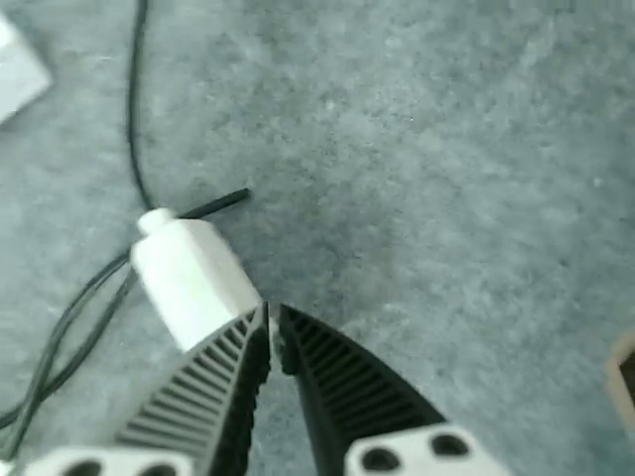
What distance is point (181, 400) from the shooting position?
8.6 centimetres

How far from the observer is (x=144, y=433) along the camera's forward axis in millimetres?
79

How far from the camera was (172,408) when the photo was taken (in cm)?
8.5
